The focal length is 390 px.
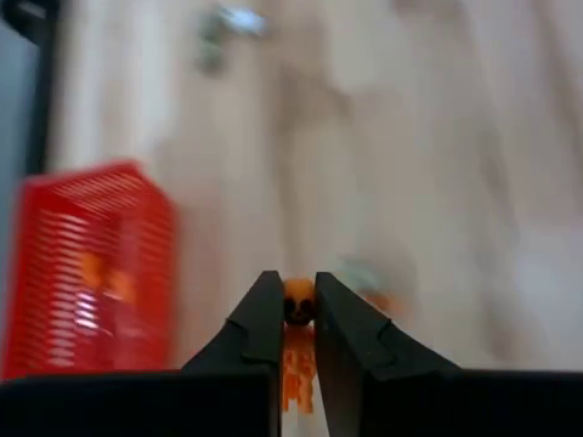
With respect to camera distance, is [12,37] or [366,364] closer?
[366,364]

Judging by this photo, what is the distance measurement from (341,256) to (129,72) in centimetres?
25.5

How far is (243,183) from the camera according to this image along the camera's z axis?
28.1 centimetres

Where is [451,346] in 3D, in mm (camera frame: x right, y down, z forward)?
(85, 69, 216)

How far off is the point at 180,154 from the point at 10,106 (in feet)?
6.499

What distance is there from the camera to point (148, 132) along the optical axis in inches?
12.64

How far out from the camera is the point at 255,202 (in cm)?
27.4

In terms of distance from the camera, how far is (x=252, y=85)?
0.297 metres

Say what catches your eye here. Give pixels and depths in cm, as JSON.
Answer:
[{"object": "red basket", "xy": [89, 273], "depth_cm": 29.3}, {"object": "tiny orange trinket", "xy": [296, 304], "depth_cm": 9.9}]

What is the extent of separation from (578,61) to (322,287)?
0.224 meters

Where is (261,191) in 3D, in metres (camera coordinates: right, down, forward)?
(-0.021, -0.019, 0.274)

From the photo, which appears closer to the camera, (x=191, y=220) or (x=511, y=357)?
(x=511, y=357)

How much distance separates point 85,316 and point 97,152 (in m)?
0.142

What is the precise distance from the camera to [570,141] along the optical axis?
0.722 feet

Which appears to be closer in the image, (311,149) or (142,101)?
(311,149)

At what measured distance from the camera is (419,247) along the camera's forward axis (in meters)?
0.233

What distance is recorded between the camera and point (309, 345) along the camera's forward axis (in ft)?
0.334

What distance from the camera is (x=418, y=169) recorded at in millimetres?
243
